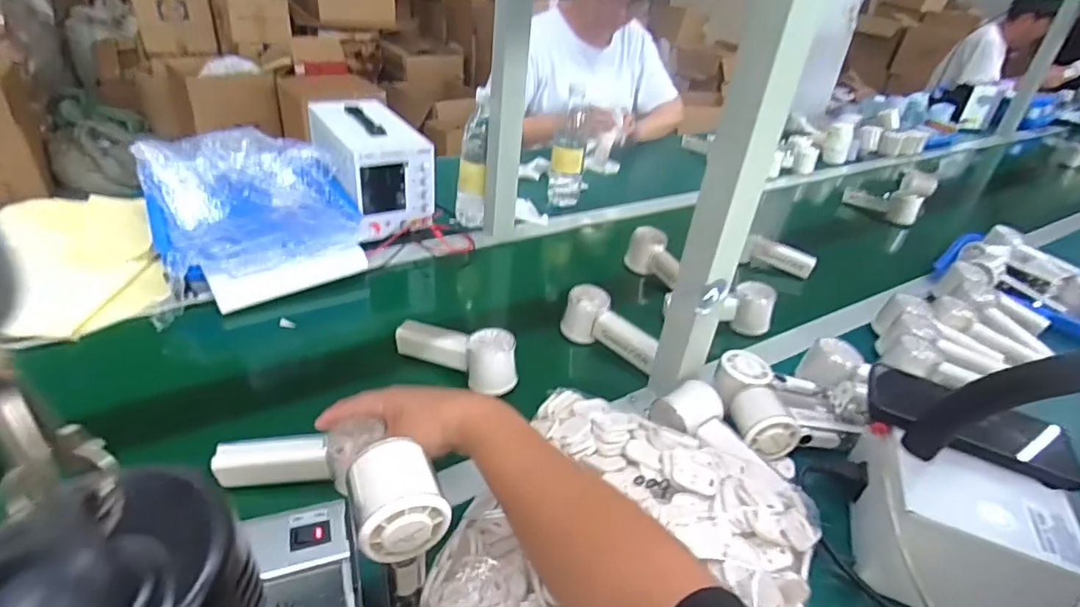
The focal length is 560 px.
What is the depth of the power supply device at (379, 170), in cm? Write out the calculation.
Edge pixels: (370, 98), (370, 242)
Real size ≈ 23.7 cm
Apparent size = 242 - 98 = 144 px
Depth = focal length · real size / apparent size = 560 · 23.7 / 144 = 92.2 cm
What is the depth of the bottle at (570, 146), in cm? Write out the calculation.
Edge pixels: (576, 83), (562, 208)
Real size ≈ 23.5 cm
Apparent size = √((576 - 562)² + (208 - 83)²) = 126 px
Depth = focal length · real size / apparent size = 560 · 23.5 / 126 = 104.4 cm
